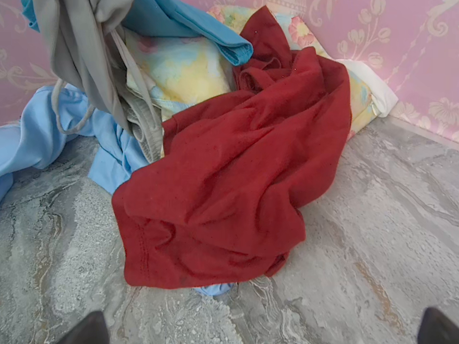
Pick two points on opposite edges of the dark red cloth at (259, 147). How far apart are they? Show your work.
Actual size ≈ 34.6 cm
Edge pixels: (155, 286), (326, 59)
Apparent size = sqrt((326 - 155)^2 + (286 - 59)^2) = 284 px
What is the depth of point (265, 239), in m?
0.300
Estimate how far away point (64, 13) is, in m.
0.251
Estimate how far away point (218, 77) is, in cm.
37.7
